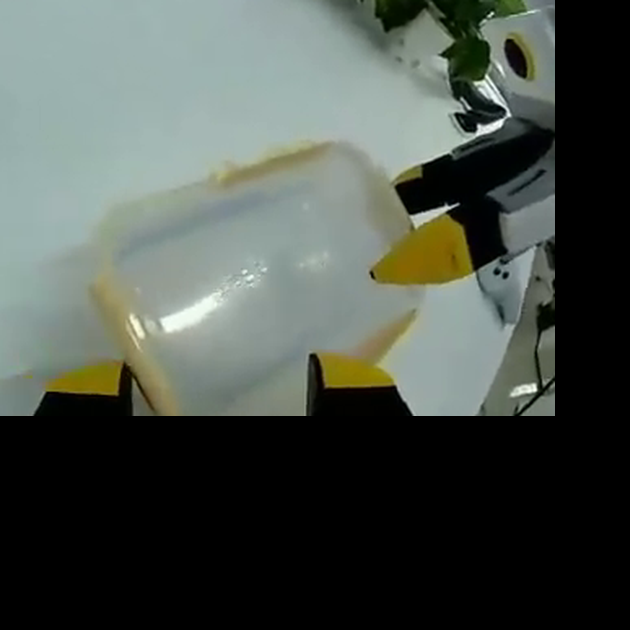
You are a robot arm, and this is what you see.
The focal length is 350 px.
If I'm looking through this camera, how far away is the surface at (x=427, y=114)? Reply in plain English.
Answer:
The surface at (x=427, y=114) sits about 51.4 cm away.
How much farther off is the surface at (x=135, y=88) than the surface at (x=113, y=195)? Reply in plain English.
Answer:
Roughly 3.9 cm.
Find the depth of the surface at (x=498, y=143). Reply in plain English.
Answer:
Roughly 18.7 cm from the viewpoint.
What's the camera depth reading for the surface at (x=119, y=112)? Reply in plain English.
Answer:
20.7 cm from the camera.
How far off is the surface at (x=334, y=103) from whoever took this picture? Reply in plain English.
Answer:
That's 35.7 cm.
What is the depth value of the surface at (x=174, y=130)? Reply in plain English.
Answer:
The depth is 22.7 cm.
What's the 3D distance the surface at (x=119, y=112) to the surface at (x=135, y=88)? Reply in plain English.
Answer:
Looks like 2.8 cm.
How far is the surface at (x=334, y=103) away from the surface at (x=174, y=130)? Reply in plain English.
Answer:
19.5 cm or so.
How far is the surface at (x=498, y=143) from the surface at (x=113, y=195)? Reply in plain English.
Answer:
It's about 24.1 cm.
